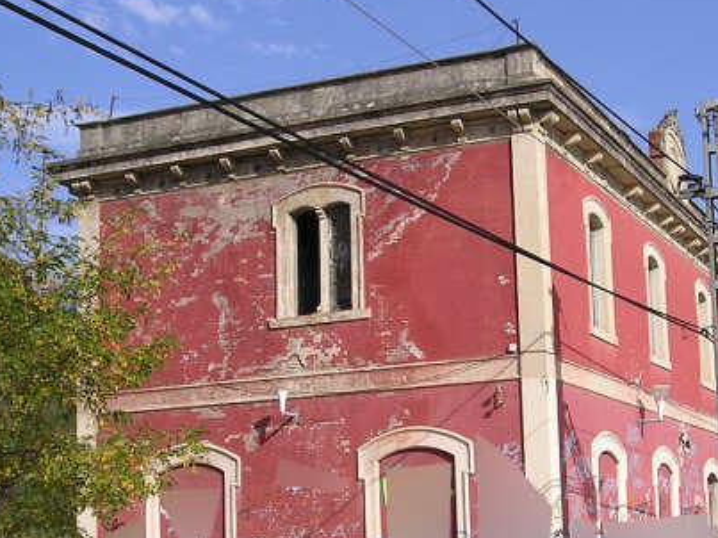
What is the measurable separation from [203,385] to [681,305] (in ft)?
36.1

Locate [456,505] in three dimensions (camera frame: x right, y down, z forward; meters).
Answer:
(1.45, 3.51, 18.64)

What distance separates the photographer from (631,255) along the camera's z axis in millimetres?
23246

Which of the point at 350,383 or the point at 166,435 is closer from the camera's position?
the point at 166,435

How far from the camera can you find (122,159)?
22170 millimetres

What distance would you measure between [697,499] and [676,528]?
448cm

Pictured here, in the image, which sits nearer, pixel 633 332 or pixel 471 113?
pixel 471 113

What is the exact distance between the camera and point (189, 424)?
21.1m

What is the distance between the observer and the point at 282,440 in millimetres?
20202

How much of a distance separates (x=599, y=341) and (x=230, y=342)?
240 inches

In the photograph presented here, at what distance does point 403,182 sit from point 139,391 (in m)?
5.77

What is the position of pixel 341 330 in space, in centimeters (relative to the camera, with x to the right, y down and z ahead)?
(-28, 98, 2015)

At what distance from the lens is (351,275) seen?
2036 cm

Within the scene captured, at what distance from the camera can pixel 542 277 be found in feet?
61.5

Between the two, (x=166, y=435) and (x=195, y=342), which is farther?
(x=195, y=342)

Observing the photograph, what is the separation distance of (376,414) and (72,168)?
7.22 m

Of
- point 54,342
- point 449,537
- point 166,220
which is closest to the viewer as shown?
point 54,342

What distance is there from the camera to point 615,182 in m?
22.6

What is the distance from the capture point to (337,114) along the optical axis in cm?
2026

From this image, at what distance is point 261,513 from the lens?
65.9 feet

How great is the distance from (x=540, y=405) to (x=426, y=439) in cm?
187

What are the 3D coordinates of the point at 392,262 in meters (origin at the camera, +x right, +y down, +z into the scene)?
(0.53, -0.10, 19.92)

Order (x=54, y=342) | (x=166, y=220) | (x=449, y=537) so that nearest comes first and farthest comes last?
1. (x=54, y=342)
2. (x=449, y=537)
3. (x=166, y=220)
